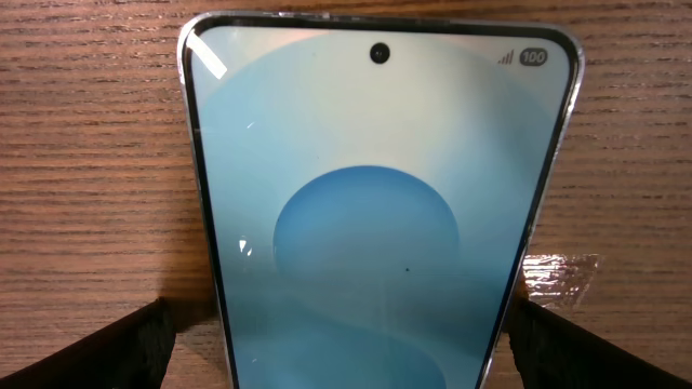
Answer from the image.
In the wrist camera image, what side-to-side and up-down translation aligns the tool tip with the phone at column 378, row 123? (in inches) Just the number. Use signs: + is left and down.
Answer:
-0.3, -2.2
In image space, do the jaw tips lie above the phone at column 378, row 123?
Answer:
no
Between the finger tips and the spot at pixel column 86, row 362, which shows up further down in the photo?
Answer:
the spot at pixel column 86, row 362
